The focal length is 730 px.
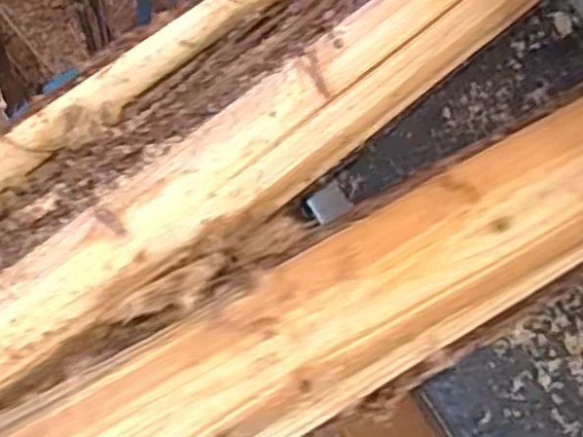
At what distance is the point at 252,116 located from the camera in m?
0.388

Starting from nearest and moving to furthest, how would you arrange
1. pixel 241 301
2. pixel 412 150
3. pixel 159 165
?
pixel 159 165 → pixel 241 301 → pixel 412 150

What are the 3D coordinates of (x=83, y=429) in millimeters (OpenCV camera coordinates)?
(-105, 105, 362)

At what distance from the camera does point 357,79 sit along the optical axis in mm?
430

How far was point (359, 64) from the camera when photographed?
42.5 cm

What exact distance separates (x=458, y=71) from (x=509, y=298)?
154mm

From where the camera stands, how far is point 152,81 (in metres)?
0.387

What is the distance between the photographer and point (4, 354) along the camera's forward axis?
0.357 m

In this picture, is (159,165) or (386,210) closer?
(159,165)

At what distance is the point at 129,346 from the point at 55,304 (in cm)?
4.5

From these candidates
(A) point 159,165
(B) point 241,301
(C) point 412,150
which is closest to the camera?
(A) point 159,165

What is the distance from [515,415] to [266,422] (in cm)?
15.6

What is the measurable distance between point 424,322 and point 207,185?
138mm

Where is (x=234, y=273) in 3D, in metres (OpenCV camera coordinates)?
(-0.033, 0.030, 0.402)

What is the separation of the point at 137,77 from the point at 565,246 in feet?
0.849

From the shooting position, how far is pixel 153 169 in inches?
14.17

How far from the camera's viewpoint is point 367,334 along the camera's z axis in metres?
0.410

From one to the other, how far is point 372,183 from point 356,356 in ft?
0.390

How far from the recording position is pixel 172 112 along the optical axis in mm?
372

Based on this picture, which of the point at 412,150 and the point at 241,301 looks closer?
the point at 241,301

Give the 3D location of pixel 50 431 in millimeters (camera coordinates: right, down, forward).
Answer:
(-120, 106, 357)

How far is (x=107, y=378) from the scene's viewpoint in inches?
14.64

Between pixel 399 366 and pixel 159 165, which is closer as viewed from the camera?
pixel 159 165
